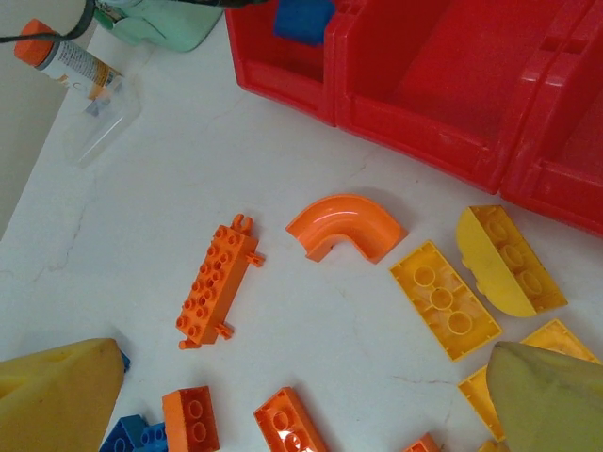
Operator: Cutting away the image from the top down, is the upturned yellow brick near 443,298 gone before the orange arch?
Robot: no
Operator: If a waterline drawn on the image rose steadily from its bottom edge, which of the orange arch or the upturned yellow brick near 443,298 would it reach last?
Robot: the orange arch
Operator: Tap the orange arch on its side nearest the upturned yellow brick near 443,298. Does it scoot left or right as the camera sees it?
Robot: left
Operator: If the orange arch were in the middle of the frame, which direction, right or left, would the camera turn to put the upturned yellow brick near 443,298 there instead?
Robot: right
